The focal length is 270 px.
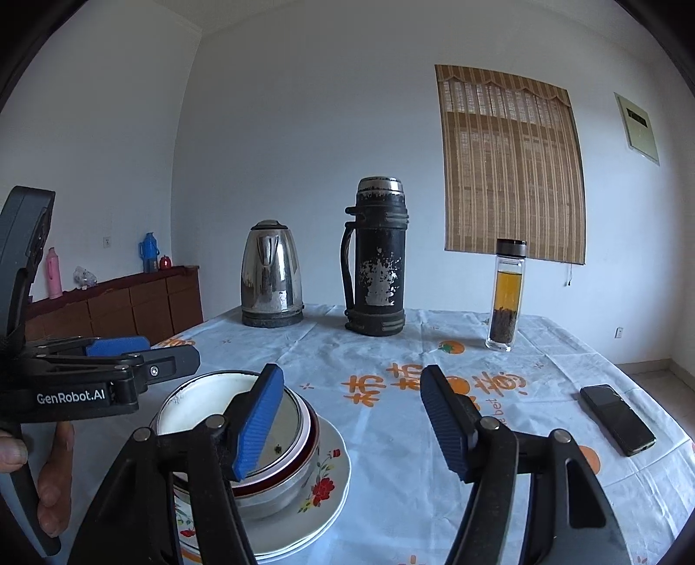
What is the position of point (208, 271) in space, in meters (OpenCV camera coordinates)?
(-1.309, -0.259, 2.220)

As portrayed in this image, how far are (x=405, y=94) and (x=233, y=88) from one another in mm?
1632

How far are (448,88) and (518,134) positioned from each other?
0.63m

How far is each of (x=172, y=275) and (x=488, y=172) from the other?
2.64 metres

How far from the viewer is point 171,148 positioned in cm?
203.2

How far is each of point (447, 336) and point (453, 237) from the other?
1377 millimetres

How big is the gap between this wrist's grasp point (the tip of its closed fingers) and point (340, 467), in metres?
0.10

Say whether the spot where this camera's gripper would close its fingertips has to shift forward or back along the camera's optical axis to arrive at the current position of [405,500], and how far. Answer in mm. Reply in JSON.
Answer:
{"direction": "forward", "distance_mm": 47}

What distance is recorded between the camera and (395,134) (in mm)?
1601

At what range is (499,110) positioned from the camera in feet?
4.56

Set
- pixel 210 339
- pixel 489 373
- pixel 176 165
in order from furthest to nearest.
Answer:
pixel 176 165
pixel 210 339
pixel 489 373

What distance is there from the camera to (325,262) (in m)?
1.92

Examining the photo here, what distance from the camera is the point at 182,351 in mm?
135

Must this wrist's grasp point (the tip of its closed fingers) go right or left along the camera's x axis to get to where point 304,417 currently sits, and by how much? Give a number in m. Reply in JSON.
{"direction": "left", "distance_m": 0.032}

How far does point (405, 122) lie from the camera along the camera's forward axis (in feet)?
5.13

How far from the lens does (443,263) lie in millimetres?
1752

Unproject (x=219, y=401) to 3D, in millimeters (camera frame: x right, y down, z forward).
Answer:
(-110, 86, 193)

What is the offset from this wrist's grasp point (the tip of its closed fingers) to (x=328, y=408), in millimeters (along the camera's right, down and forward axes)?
(-28, 99, 185)

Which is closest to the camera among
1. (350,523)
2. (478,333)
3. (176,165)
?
(350,523)

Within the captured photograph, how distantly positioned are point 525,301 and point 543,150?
1174 mm

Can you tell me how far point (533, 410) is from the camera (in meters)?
0.27

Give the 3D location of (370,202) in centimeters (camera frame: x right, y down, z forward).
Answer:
(4.0, -19.5, 51.1)

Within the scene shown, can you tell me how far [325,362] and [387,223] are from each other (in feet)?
0.94

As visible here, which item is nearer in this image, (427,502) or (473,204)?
(427,502)

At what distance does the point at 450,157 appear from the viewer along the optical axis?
5.237 ft

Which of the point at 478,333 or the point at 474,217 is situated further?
the point at 474,217

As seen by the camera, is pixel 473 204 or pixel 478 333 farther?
pixel 473 204
